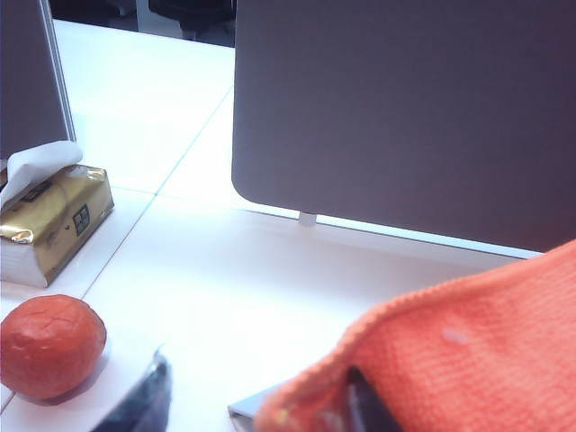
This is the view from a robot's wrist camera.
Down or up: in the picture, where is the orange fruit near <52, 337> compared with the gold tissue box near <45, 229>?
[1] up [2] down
[2] down
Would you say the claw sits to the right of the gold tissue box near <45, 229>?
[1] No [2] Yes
[2] Yes
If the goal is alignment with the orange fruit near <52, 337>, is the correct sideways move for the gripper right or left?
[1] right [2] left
[2] left
